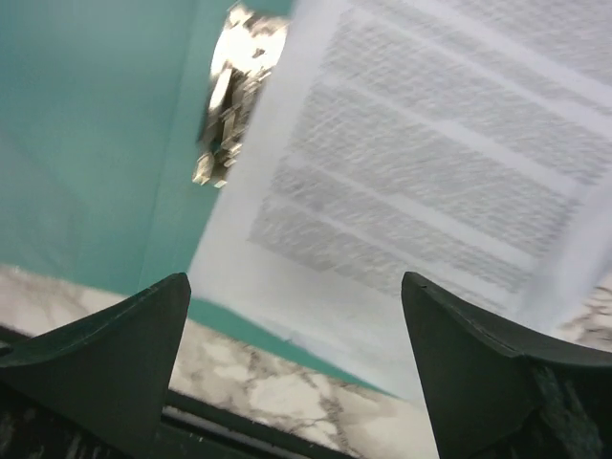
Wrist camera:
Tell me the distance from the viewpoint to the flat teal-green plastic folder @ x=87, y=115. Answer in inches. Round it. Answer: 9
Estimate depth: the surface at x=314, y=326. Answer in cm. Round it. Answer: 25
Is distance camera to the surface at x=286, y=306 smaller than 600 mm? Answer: Yes
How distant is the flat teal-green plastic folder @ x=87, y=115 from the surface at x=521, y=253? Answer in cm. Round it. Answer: 28
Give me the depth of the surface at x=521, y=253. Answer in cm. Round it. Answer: 22
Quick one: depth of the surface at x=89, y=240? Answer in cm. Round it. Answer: 25
